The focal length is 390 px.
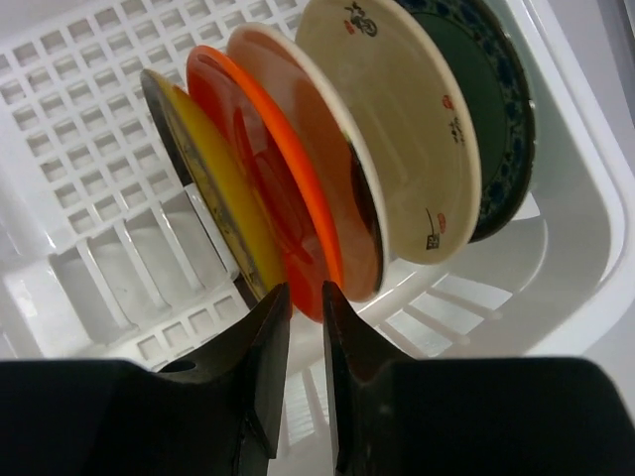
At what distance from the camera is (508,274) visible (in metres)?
0.21

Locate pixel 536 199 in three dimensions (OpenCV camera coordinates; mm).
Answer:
(109, -21, 195)

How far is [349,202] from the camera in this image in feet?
0.51

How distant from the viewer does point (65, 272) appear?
23.3 centimetres

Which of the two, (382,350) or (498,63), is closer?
(382,350)

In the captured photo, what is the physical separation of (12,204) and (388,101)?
0.26 m

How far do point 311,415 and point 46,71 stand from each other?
0.29m

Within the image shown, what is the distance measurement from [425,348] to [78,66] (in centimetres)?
29.8

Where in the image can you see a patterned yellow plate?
(203, 178)

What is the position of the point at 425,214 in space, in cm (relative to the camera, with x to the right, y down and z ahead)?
(6.0, -1.5, 22.2)

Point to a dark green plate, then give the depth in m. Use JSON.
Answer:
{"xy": [501, 129], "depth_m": 0.179}

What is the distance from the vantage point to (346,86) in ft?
0.74

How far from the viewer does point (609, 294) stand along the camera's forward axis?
6.26 inches

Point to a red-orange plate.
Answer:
(260, 183)

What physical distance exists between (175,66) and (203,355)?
0.867 feet

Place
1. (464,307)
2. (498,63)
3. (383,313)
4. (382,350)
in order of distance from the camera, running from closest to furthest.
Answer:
(382,350), (498,63), (464,307), (383,313)

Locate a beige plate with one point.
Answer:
[397,129]

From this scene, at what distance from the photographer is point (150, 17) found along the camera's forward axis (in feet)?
0.92

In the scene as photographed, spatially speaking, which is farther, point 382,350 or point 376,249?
point 376,249

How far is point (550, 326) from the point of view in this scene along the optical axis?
161 millimetres

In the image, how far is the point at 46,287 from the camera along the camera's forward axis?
8.90 inches
